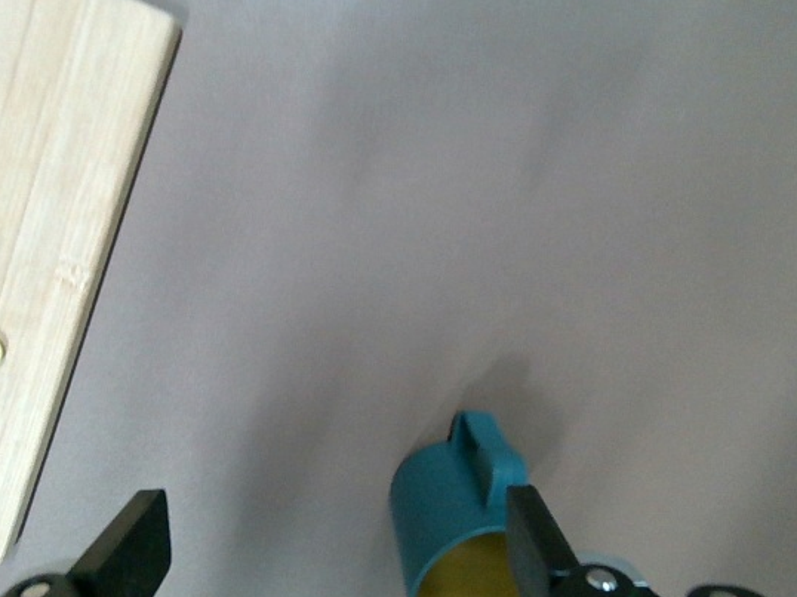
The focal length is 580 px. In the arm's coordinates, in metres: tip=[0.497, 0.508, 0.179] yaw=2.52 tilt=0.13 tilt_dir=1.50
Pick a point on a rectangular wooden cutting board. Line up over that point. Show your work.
Rectangular wooden cutting board: pixel (33, 67)
Going straight down, the gripper lands at: (334, 318)
Gap right in the image ≈ -0.144 m
Gap up in the image ≈ 0.137 m
Image right, in the arm's axes = (cos(yaw), sin(yaw)) = (cos(2.52), sin(2.52)) = (-0.813, 0.582)
Image up, in the arm's axes = (-sin(yaw), cos(yaw)) = (-0.582, -0.813)
Move = gap right × image right + gap up × image up = -0.144 × (-0.813, 0.582) + 0.137 × (-0.582, -0.813) = (0.037, -0.195) m
Goal = tip + move = (0.497, 0.508) + (0.037, -0.195) = (0.534, 0.313) m
Distance to move = √(0.037² + (-0.195)²) = 0.198 m
Lined up to begin with (within 0.02 m)? 0.198 ≥ 0.02, so no
